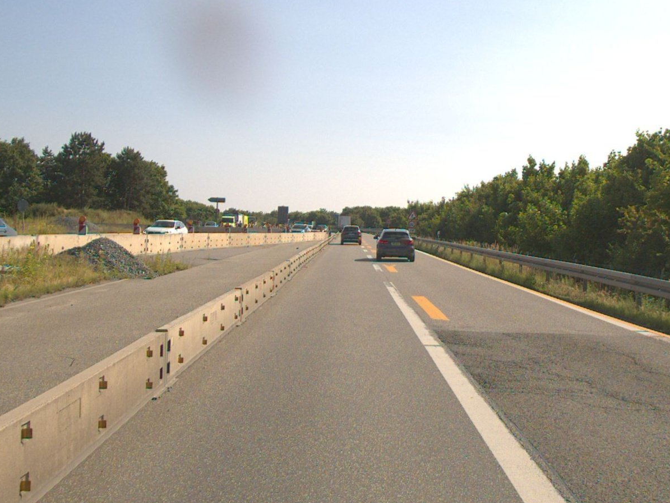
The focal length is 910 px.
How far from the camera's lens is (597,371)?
395 inches

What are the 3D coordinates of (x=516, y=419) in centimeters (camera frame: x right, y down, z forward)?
(144, 127, 717)

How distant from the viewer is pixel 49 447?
5.06 metres

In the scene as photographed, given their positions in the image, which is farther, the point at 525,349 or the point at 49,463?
the point at 525,349

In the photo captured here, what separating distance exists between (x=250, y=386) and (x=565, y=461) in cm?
365

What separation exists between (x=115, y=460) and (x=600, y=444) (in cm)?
339

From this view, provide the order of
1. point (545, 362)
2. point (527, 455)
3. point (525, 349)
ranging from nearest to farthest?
point (527, 455), point (545, 362), point (525, 349)

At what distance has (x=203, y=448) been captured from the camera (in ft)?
20.2

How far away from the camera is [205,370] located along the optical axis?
959 centimetres

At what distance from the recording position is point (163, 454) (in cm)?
606

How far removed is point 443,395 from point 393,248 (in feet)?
106

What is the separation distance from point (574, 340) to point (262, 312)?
5.71m

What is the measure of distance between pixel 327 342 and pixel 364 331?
1.42 m

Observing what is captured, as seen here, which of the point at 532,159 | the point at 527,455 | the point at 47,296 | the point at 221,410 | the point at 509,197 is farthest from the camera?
the point at 532,159

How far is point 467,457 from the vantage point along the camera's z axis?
19.8ft

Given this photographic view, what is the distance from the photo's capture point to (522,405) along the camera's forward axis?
7.85m

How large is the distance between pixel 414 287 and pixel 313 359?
1357 centimetres

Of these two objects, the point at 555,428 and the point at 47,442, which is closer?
the point at 47,442

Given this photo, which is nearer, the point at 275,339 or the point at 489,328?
the point at 275,339

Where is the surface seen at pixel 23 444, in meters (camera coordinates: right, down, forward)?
(-1.60, 0.94, 4.77)

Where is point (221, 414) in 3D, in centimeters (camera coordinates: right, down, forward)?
(-90, 124, 732)

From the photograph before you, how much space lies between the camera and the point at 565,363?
415 inches

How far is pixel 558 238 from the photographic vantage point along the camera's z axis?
38.0m
